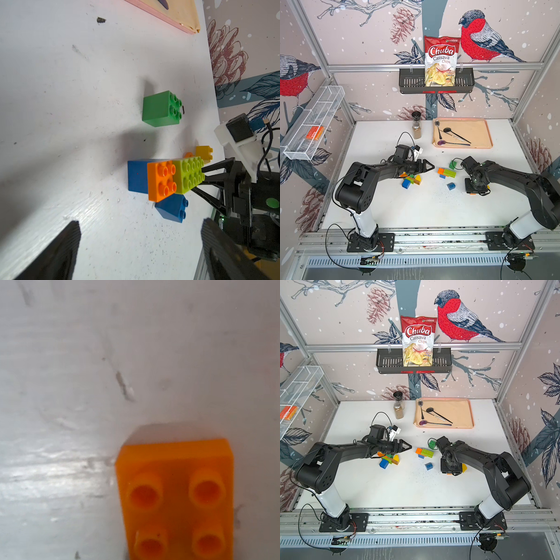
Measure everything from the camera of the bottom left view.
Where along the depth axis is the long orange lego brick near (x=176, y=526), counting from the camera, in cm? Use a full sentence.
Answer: The depth of the long orange lego brick near (x=176, y=526) is 7.7 centimetres.
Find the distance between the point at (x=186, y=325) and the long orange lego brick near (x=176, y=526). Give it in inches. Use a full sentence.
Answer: The vector from the point at (x=186, y=325) to the long orange lego brick near (x=176, y=526) has a length of 2.0 inches.
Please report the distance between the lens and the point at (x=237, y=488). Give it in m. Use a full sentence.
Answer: In this image, the depth of the point at (x=237, y=488) is roughly 0.085 metres.
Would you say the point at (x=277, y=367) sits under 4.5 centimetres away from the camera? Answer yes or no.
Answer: no
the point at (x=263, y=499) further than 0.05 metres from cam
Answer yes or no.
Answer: yes
